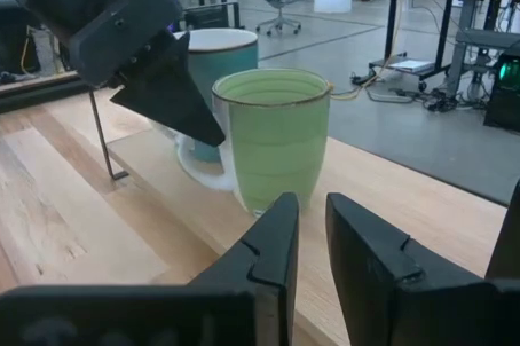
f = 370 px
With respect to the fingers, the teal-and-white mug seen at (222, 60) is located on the left.
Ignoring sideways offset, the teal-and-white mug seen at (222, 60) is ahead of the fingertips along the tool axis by 0.233 meters.
